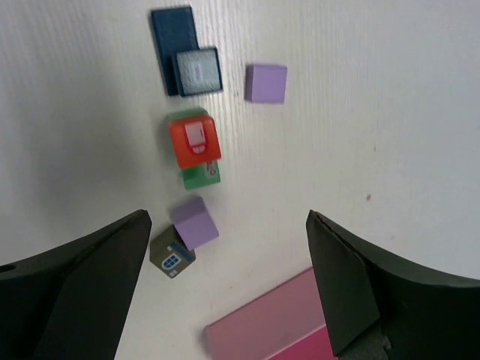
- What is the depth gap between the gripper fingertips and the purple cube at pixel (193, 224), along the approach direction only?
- ~49 millimeters
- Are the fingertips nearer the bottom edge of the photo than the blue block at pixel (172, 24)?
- Yes
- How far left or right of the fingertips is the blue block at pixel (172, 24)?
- 43 millimeters to the left
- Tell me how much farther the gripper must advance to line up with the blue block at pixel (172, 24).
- ~138 millimeters
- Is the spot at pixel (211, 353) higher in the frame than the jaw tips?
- No
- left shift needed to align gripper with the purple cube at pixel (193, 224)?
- Yes
